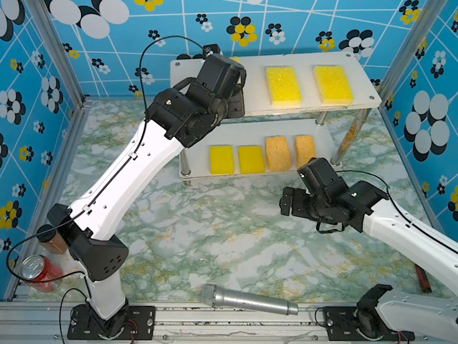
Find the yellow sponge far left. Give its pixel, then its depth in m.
(221, 157), 0.972 m
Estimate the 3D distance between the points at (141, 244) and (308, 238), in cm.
46.9
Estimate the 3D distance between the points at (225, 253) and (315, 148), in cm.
41.1
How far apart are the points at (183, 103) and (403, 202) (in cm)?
83.4
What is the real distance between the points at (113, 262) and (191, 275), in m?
0.398
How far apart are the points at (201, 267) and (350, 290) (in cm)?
38.5
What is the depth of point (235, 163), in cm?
96.8
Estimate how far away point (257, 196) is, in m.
0.972
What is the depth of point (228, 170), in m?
0.951
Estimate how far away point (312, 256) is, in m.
0.854
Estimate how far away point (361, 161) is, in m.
1.044
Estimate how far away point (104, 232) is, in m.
0.440
